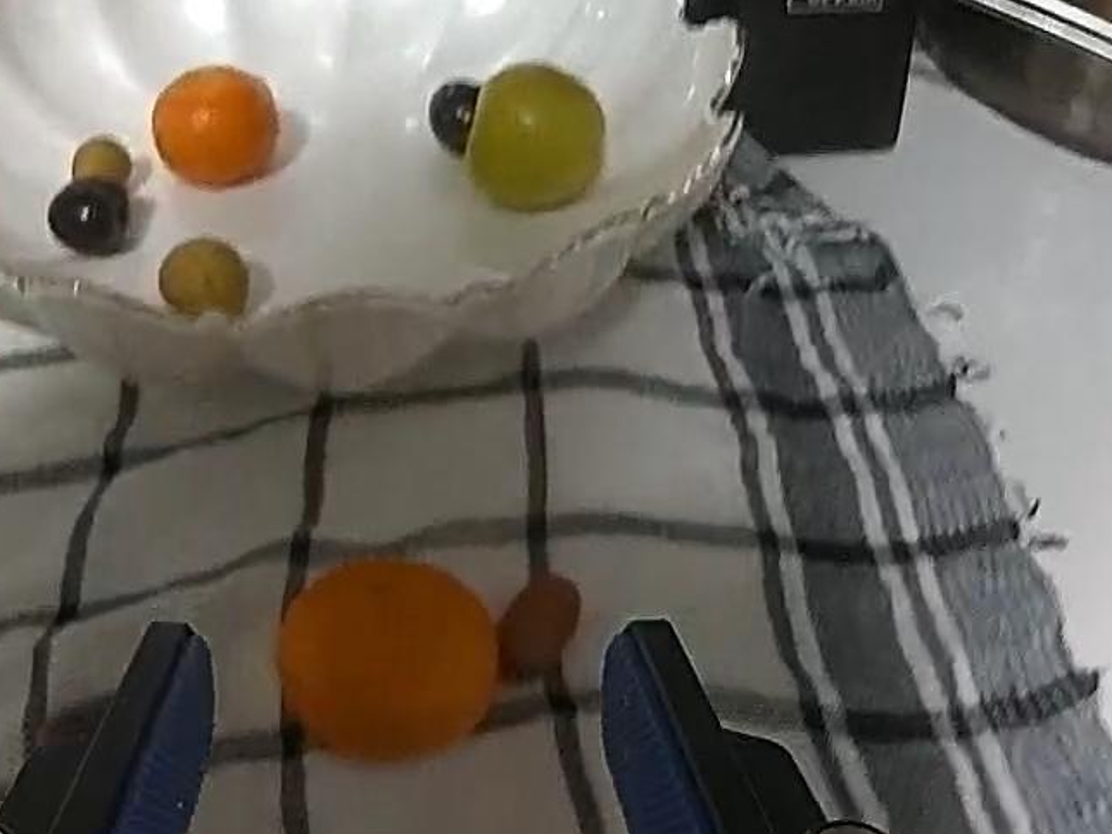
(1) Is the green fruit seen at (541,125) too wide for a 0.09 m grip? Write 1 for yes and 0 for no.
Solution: 0
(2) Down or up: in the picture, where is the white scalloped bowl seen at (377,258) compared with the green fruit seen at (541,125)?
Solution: Down.
